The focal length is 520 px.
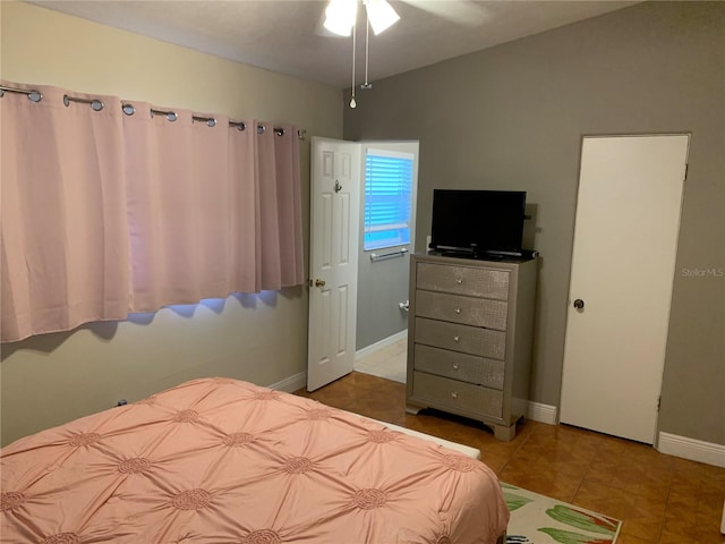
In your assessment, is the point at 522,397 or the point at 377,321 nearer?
the point at 522,397

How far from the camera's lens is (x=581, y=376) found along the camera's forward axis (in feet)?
12.0

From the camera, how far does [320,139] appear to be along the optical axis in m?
3.99

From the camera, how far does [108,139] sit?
2643 mm

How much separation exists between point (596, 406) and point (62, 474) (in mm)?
3262

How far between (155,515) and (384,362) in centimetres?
354

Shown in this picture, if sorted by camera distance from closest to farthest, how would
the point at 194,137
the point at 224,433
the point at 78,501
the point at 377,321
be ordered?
the point at 78,501
the point at 224,433
the point at 194,137
the point at 377,321

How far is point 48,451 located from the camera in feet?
6.22

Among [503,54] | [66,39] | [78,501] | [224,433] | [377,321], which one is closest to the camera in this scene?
[78,501]

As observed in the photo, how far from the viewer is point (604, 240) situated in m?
3.49

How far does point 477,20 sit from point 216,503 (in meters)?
2.99

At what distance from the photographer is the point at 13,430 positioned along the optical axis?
8.30 ft

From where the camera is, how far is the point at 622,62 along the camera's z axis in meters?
3.30

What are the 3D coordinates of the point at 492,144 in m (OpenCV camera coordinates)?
(0.95, -0.94, 3.82)

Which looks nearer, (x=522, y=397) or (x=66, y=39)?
(x=66, y=39)

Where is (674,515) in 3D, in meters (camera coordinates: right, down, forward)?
(1.63, 1.27, 2.72)

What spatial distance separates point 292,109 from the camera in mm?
3891

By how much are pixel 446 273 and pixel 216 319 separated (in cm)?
159

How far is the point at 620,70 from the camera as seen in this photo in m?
3.31

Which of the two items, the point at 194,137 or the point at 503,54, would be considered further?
the point at 503,54

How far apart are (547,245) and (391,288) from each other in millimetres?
2084

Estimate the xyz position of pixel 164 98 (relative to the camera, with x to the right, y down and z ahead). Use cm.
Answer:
(-114, -100, 299)

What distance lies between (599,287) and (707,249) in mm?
659
